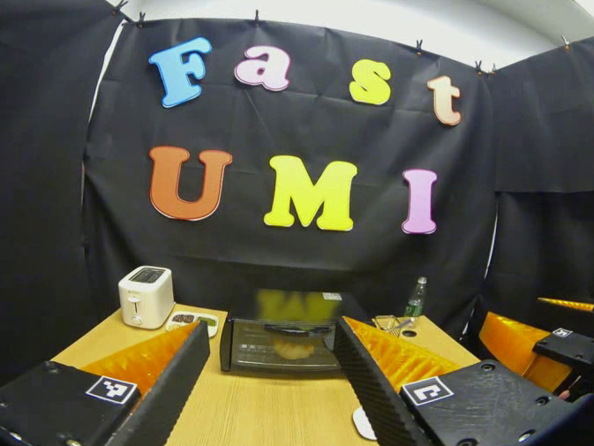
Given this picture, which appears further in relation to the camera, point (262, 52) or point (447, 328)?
point (447, 328)

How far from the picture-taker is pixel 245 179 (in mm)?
995

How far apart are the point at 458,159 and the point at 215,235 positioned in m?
1.03

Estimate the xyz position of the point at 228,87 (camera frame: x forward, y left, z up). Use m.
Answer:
(0.938, 0.258, 0.582)

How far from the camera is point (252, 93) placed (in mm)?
956

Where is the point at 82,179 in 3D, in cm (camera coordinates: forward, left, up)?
(79.8, 77.6, 16.4)

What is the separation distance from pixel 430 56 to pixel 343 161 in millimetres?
793

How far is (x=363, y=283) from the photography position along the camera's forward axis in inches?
41.42

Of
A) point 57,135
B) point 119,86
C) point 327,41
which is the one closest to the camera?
point 57,135

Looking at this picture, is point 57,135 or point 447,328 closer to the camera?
point 57,135

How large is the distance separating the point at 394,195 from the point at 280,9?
1.07 m

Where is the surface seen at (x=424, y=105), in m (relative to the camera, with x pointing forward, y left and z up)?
(1.039, -0.567, 0.565)

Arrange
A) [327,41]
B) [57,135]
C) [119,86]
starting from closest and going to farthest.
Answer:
1. [57,135]
2. [119,86]
3. [327,41]

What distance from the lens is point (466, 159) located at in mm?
1039

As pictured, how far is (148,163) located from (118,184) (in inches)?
5.69

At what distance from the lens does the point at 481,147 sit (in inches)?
40.68

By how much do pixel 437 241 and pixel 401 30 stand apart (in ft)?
3.77

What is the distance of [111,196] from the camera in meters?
0.86

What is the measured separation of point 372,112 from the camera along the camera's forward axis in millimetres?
1035

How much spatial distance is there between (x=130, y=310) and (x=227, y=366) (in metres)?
0.33

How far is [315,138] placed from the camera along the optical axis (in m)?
1.02

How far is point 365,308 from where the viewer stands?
1057 millimetres
